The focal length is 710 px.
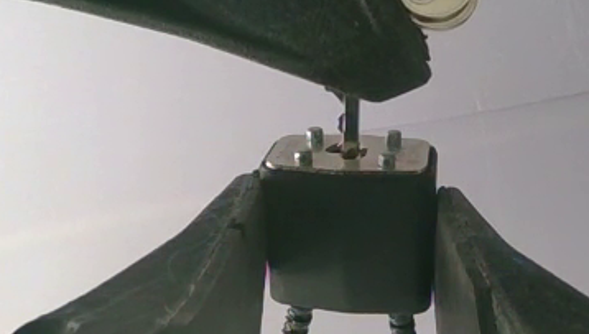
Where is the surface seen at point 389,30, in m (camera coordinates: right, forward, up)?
(0.016, 0.120, 0.024)

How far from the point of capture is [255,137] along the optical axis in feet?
2.442

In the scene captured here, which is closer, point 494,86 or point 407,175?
point 407,175

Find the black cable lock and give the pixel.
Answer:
(347, 237)

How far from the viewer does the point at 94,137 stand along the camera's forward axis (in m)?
0.747

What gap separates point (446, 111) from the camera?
0.743 metres

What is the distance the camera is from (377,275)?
0.136 meters

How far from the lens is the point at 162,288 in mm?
90

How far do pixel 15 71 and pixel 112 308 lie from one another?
71.8cm

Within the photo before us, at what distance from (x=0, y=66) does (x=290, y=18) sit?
27.28 inches

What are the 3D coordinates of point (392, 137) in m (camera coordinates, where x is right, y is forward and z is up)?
(0.019, 0.139, 0.006)

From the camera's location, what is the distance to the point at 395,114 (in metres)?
0.744

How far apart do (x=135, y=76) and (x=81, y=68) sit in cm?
5.5

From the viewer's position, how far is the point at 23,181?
2.468 ft

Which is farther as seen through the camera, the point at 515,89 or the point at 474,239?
the point at 515,89

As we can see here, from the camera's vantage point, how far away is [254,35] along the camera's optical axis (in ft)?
0.406

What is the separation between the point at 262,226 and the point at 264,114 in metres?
0.615

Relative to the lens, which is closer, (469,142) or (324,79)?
(324,79)
